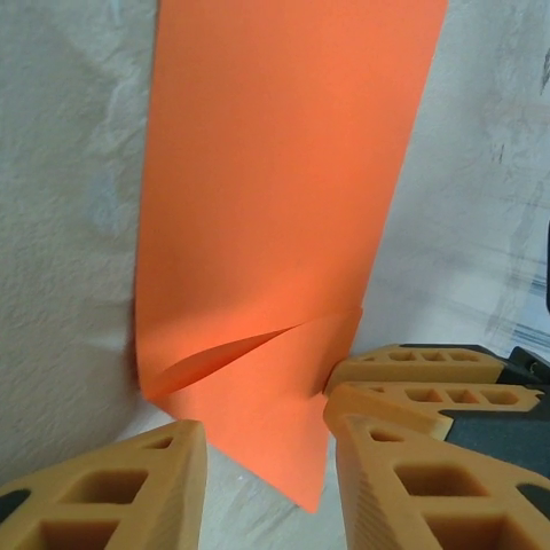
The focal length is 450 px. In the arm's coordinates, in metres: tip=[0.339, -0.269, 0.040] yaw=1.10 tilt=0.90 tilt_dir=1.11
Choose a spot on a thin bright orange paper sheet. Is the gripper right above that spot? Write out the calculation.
Thin bright orange paper sheet: at (284, 100)
Spot straight below the gripper: (196, 391)
Gap right in the picture: about 0.032 m
Gap up in the picture: about 0.062 m
Picture right, in the arm's axes = (cos(yaw), sin(yaw)) = (cos(1.10), sin(1.10)) = (0.454, 0.891)
Picture up, in the arm's axes = (-sin(yaw), cos(yaw)) = (-0.891, 0.454)
Move = gap right * picture right + gap up * picture up = 0.032 * (0.454, 0.891) + 0.062 * (-0.891, 0.454) = (-0.041, 0.057) m
Target = tip + move = (0.339, -0.269) + (-0.041, 0.057) = (0.298, -0.212) m
Length of the move = sqrt((-0.041)^2 + 0.057^2) = 0.070 m
Lined up (within 0.02 m)? 0.070 >= 0.02, so no
